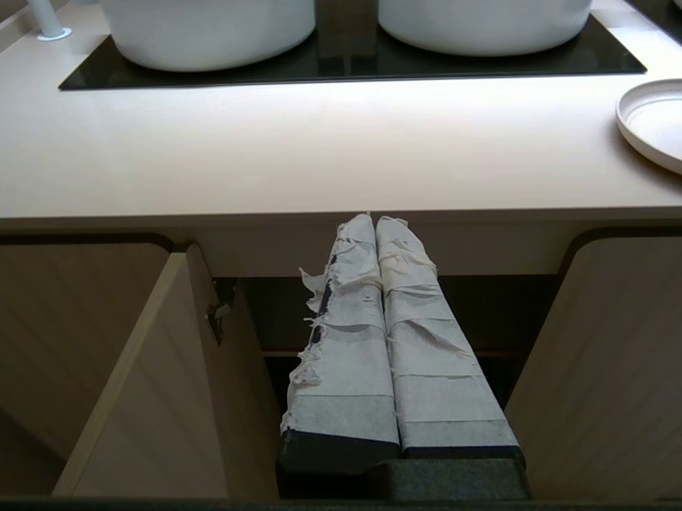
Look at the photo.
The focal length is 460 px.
- 1200 millimetres — is point (x=536, y=423) closer than that to the camera? Answer yes or no.
- Yes
- Is the cabinet seen at (x=662, y=341) in excess of 1000 millimetres from the lens? Answer yes or no.
- No
- Is the camera more than 280 millimetres away from point (x=77, y=203)? Answer yes or no.
- Yes
- Is the camera more than 2000 millimetres away from point (x=609, y=432)? Answer yes or no.
- No
- How far from the camera would you say point (x=441, y=74) is, in millimetres? Reply in plain English.
- It's 635 millimetres away.
- In terms of distance to the camera, which is greater: point (x=504, y=248) or point (x=263, y=468)? Reply in plain English.
- It's point (x=263, y=468).
- So how far away from us is point (x=82, y=126) in this picture, in millimetres? Reply in plain English.
- Point (x=82, y=126) sits about 576 millimetres away.
- In the actual world, the cabinet seen at (x=662, y=341) is how far from point (x=609, y=432), in millimetres? Reply in plain English.
- Somewhere around 277 millimetres.
